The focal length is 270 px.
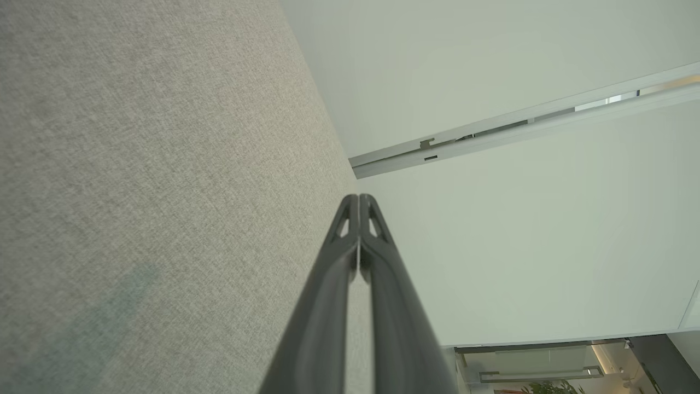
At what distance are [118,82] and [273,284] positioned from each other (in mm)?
168

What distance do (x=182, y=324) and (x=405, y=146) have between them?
662mm

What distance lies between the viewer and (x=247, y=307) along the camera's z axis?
186mm

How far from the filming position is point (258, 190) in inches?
8.72

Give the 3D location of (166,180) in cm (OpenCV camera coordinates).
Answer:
(-10.9, -0.3, 15.2)

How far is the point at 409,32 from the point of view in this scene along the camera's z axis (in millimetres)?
583

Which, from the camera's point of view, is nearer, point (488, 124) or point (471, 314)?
point (488, 124)

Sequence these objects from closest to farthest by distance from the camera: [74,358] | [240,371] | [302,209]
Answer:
1. [74,358]
2. [240,371]
3. [302,209]

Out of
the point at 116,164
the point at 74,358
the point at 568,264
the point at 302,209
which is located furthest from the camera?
the point at 568,264

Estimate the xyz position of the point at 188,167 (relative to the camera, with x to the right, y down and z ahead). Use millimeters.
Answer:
(-104, -12, 167)

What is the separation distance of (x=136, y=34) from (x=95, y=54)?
33mm

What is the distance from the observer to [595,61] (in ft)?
1.79

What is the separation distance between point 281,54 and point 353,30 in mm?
351

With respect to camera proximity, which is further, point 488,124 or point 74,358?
point 488,124

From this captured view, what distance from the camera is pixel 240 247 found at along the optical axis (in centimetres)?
19.1

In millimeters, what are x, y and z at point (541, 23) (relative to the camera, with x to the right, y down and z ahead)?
(396, -340, 537)

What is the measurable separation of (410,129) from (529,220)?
461 millimetres

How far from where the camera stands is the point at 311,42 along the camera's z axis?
24.57 inches

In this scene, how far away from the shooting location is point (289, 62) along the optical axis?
1.102 ft

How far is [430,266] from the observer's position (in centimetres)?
94.1

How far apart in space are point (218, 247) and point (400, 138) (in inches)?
24.00

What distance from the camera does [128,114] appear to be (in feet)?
0.46

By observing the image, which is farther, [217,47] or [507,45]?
[507,45]
